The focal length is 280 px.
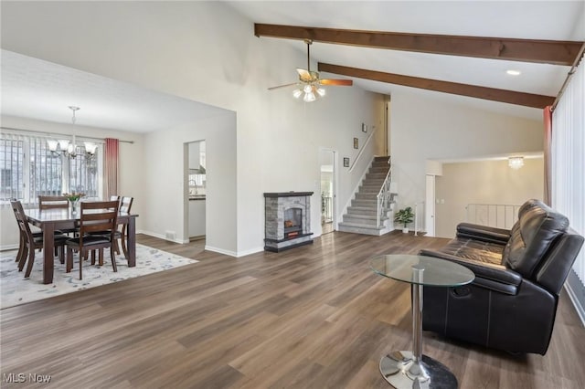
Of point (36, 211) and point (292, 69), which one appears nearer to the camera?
point (36, 211)

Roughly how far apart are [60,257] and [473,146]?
8783 millimetres

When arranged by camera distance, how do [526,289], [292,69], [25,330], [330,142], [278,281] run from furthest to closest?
[330,142] > [292,69] > [278,281] > [25,330] > [526,289]

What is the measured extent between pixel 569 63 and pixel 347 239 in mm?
4843

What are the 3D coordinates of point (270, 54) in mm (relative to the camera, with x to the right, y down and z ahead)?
(-452, -2832, 5688)

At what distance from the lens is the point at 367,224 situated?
7.73 meters

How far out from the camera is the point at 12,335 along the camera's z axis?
8.11ft

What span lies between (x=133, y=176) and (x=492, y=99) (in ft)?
26.5

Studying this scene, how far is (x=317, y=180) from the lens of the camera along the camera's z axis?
7188mm

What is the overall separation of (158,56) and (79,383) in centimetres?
382

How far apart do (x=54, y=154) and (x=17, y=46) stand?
396 centimetres

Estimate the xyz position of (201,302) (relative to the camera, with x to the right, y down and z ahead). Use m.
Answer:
(-1.02, 1.21, 3.16)

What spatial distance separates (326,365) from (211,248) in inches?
156

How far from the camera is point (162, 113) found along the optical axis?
17.2 feet

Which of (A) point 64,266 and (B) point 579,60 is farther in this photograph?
(A) point 64,266

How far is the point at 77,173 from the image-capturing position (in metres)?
6.49

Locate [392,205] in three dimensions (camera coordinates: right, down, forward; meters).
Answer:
(2.90, 0.30, 8.16)

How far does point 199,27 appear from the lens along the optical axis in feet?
14.5

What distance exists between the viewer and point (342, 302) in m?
3.15

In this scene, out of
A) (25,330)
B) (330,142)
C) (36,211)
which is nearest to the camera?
(25,330)

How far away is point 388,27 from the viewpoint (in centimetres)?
374

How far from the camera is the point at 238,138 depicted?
201 inches

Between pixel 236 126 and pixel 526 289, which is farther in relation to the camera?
pixel 236 126
